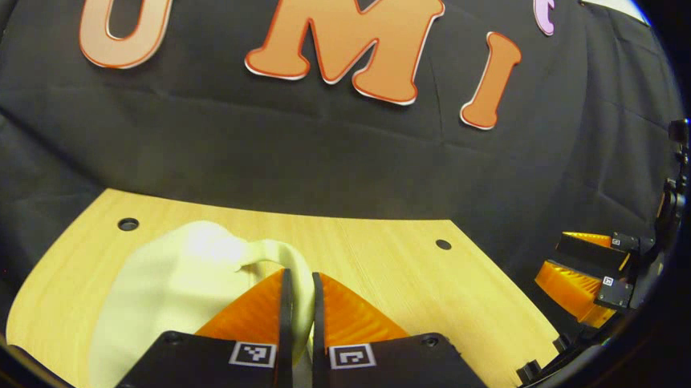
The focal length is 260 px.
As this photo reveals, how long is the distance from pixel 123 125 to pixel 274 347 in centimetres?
61.1

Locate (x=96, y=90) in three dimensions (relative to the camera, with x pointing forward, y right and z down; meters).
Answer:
(0.311, -0.533, -0.241)

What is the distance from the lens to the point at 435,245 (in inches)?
28.87

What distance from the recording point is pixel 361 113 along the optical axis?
0.530 meters

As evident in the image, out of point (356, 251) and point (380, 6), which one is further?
point (356, 251)

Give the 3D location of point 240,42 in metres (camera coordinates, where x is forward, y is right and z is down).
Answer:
(0.364, -0.185, -0.314)

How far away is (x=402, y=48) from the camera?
45.0 centimetres

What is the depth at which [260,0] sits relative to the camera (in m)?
0.315

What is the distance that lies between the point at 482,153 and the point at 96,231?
1088 mm

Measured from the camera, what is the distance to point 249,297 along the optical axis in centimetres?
10.9

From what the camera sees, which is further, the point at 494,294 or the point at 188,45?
the point at 494,294

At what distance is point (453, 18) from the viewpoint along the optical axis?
0.423 meters

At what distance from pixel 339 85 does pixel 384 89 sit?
102mm

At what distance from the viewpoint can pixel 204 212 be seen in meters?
0.598

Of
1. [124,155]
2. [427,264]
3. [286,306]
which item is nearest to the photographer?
[286,306]

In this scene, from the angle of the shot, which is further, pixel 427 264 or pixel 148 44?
pixel 427 264

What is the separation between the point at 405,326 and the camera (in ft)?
1.454

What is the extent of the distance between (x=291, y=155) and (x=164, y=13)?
1.481 ft

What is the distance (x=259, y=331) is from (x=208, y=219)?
58.9 centimetres

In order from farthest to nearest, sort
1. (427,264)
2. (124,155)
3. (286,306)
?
(427,264), (124,155), (286,306)

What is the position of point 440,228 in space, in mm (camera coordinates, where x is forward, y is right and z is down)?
(834, 326, 138)

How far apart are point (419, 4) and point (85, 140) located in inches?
34.12

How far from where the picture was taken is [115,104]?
35.4 centimetres
